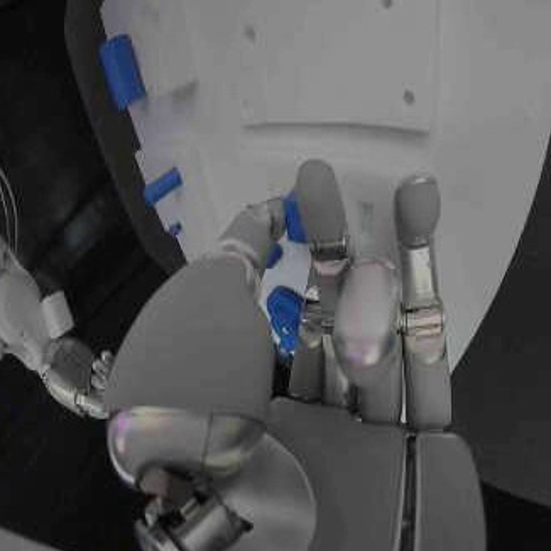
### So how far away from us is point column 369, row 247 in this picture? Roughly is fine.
roughly 0.12 meters

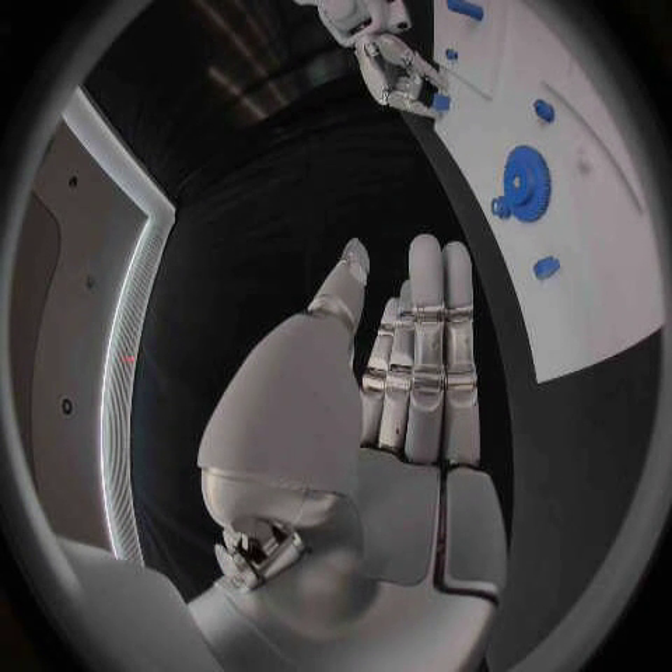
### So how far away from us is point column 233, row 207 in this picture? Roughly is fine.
roughly 1.03 meters

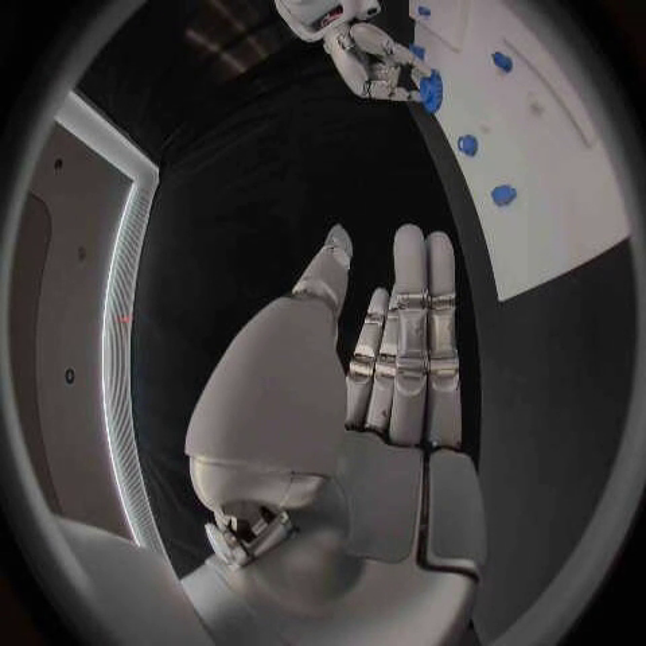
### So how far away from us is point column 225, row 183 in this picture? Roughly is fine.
roughly 0.86 meters

